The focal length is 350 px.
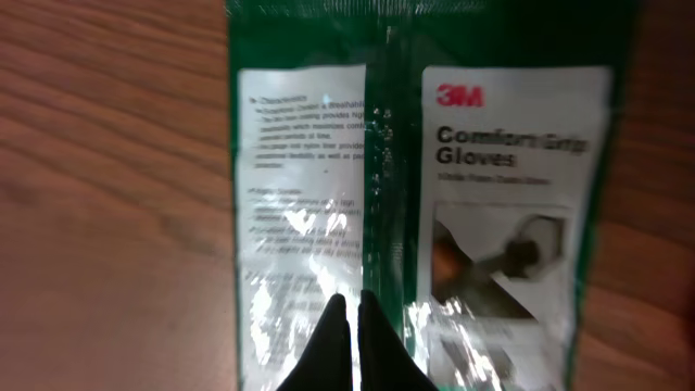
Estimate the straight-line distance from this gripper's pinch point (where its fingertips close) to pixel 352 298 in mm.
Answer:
49

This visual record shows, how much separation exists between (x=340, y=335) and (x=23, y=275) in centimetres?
17.7

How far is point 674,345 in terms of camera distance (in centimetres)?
13.1

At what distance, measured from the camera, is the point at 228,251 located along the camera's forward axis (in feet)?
0.494

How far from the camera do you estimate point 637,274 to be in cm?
13.1

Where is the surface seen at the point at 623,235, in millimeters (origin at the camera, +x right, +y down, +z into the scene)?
(105, 15, 131)

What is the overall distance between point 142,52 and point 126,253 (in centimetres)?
8.8

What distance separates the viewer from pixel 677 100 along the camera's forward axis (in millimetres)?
126

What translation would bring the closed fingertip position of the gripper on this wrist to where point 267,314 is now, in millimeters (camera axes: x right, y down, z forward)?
(-32, 16, 54)

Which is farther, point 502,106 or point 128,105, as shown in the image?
point 128,105

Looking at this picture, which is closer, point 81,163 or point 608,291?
point 608,291

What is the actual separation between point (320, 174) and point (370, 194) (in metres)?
0.022

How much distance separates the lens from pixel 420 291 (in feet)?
0.457

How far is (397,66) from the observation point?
13.5 cm

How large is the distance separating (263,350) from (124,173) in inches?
3.88

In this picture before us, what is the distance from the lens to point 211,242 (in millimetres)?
151

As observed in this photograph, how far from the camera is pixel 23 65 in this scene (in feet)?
0.517

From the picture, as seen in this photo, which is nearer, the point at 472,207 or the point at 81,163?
the point at 472,207

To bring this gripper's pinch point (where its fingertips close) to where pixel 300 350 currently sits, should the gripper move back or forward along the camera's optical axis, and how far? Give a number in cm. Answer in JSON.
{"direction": "forward", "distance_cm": 5.3}

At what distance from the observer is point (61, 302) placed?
0.162 m

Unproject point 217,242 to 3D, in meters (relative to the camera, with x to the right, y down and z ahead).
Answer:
(-0.054, 0.021, 0.151)

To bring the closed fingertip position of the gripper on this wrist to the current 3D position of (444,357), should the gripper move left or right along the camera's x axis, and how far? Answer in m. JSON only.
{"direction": "right", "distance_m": 0.040}

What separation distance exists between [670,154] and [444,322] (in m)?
0.103

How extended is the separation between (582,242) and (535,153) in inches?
1.51

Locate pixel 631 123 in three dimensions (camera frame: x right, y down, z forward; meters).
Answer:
(0.106, -0.026, 0.128)
